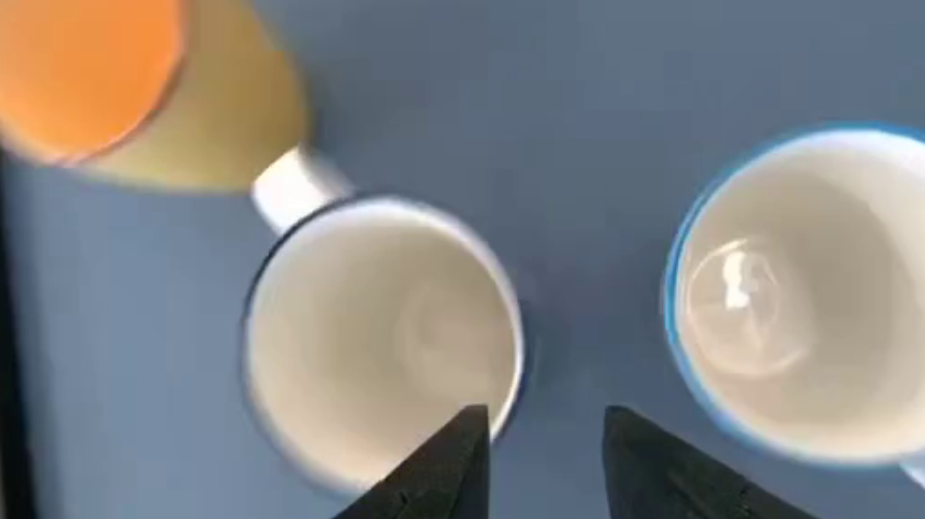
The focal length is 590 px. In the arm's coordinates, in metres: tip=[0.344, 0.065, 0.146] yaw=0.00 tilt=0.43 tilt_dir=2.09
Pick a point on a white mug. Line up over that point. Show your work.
White mug: at (856, 291)
Spot straight below the gripper: (596, 379)
Gap right in the picture ≈ 0.092 m
Gap up in the picture ≈ 0.034 m
Picture right, in the arm's axes = (cos(yaw), sin(yaw)) = (cos(0.00), sin(0.00)) = (1.000, 0.000)
Picture up, in the arm's axes = (-sin(yaw), cos(yaw)) = (0.000, 1.000)
Move = gap right · picture right + gap up · picture up = 0.092 · (1.000, 0.000) + 0.034 · (0.000, 1.000) = (0.092, 0.034) m
Target = tip + move = (0.344, 0.065) + (0.092, 0.034) = (0.436, 0.099) m
Length of the move = √(0.092² + 0.034²) = 0.098 m
Lined up before moving (within 0.02 m)? 0.098 ≥ 0.02, so no
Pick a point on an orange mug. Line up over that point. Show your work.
Orange mug: at (136, 86)
Spot straight below the gripper: (596, 379)
Gap right in the picture ≈ -0.160 m
Gap up in the picture ≈ 0.111 m
Picture right, in the arm's axes = (cos(yaw), sin(yaw)) = (cos(0.00), sin(0.00)) = (1.000, 0.000)
Picture up, in the arm's axes = (-sin(yaw), cos(yaw)) = (0.000, 1.000)
Move = gap right · picture right + gap up · picture up = -0.160 · (1.000, 0.000) + 0.111 · (0.000, 1.000) = (-0.160, 0.111) m
Target = tip + move = (0.344, 0.065) + (-0.160, 0.111) = (0.184, 0.176) m
Length of the move = √((-0.160)² + 0.111²) = 0.195 m
Lined up before moving (within 0.02 m)? 0.195 ≥ 0.02, so no
